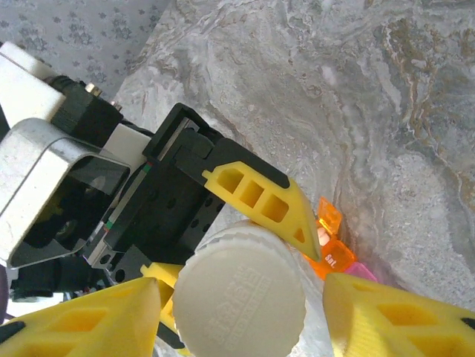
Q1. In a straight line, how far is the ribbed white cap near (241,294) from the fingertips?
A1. 0.9 cm

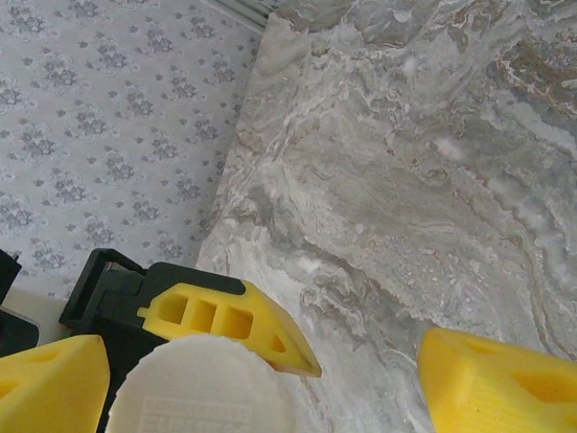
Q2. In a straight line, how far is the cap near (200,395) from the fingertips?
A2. 1.8 cm

